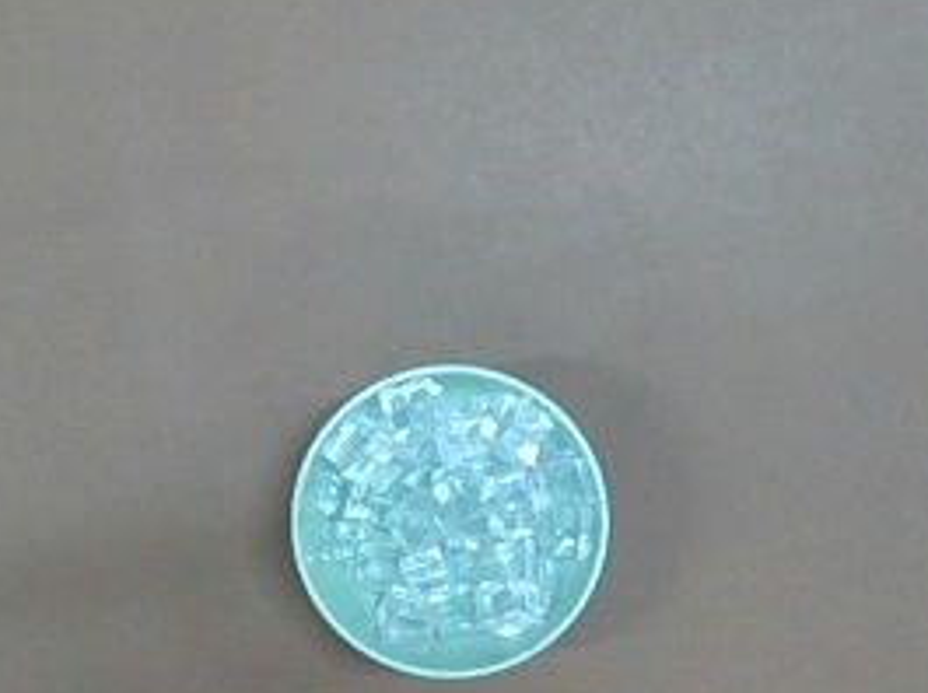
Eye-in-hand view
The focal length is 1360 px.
The width across the pale green round bowl works out to 134 mm.
